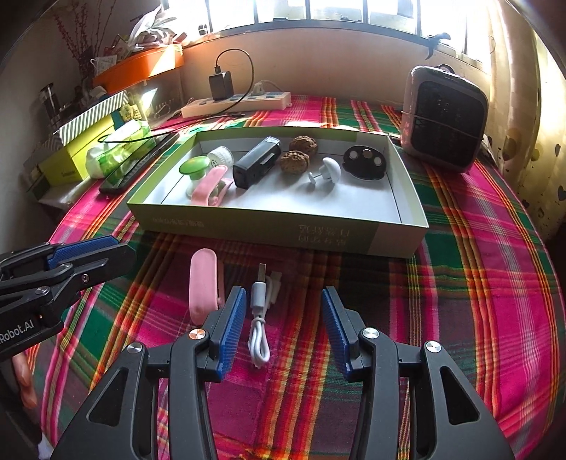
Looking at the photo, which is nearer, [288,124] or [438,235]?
[438,235]

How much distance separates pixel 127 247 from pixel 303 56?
0.567 meters

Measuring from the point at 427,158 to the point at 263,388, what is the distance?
30.4 cm

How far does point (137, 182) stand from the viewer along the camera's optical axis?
0.252 metres

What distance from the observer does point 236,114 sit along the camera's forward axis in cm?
39.0

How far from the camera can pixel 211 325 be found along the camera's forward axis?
83 mm

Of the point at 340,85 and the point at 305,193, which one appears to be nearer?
the point at 305,193

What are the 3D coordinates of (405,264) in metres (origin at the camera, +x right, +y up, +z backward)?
(0.093, -0.021, -0.144)

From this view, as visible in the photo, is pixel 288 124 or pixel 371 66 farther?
pixel 371 66

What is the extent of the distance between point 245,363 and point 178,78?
2.331ft

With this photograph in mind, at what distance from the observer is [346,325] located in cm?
8.2

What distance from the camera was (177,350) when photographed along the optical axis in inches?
2.54

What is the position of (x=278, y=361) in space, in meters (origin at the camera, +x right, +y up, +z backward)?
(-0.002, -0.071, -0.111)

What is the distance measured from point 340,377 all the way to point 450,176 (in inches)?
10.83

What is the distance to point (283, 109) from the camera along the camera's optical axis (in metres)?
0.382

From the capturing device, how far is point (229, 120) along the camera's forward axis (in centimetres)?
36.2

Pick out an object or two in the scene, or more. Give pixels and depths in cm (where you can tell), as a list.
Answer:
- small heater (444, 117): 17.6 cm
- black disc (364, 161): 20.1 cm
- coiled white USB cable (260, 311)
- shallow green-sided box (269, 230): 14.9 cm
- white knob (331, 169): 19.0 cm

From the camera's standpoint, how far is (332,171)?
0.190 m
